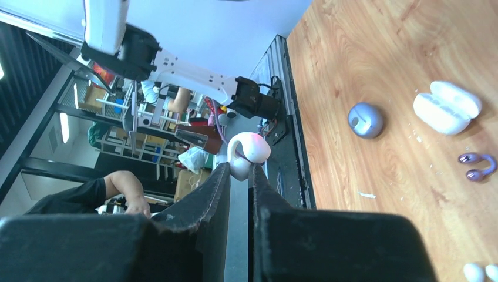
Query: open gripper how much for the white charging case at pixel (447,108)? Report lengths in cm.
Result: 5.6
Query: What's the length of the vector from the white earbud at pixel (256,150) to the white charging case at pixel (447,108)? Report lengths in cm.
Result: 26.3
